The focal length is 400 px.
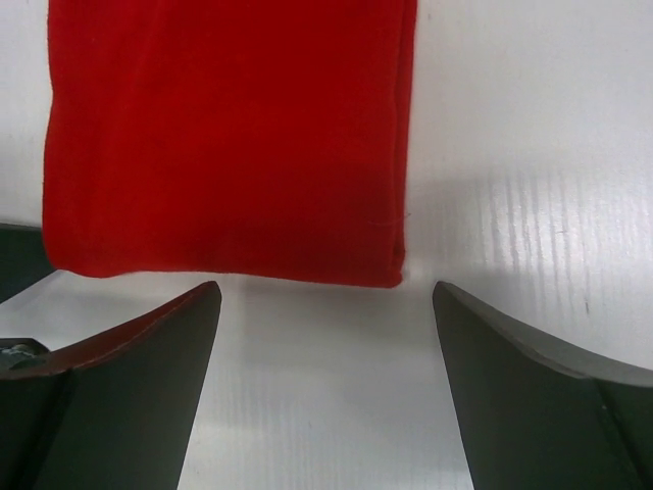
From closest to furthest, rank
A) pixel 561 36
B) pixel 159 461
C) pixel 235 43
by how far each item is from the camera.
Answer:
pixel 159 461 → pixel 561 36 → pixel 235 43

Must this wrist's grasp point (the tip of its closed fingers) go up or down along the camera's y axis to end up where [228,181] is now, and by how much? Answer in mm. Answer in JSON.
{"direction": "up", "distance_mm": 45}

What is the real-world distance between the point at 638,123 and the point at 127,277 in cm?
21.3

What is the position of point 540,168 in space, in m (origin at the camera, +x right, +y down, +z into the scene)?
(0.075, -0.029, 0.139)

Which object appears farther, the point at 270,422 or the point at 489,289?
the point at 270,422

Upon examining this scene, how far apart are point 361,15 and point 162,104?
8.9cm

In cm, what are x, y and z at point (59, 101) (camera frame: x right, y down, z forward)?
(-12.7, -7.0, 18.6)

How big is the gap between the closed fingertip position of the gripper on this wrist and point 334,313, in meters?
0.01

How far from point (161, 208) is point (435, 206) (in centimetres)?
11.3

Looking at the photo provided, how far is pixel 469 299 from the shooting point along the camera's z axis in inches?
4.89

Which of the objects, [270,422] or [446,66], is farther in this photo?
[270,422]

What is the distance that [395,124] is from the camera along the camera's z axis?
142mm

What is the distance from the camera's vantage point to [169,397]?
4.08 inches

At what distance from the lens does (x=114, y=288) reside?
0.19 m

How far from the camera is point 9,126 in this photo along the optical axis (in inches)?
8.02

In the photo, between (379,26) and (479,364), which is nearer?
(479,364)

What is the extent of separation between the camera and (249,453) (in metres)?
0.17

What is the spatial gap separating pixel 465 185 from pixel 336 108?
0.06 meters

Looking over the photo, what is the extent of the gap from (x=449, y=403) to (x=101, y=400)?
119mm

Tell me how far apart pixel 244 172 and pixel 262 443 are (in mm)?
115

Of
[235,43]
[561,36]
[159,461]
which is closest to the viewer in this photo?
[159,461]

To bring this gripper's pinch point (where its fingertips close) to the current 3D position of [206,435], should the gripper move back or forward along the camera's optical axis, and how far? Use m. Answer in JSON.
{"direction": "forward", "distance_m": 0.028}

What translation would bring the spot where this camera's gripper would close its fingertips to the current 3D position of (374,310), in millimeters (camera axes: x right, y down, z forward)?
(20, 6, 6)

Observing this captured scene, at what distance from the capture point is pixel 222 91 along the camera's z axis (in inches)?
6.34

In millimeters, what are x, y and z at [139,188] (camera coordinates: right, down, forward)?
(-82, -27, 172)

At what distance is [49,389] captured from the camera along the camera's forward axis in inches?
2.35

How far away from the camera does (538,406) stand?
0.08 metres
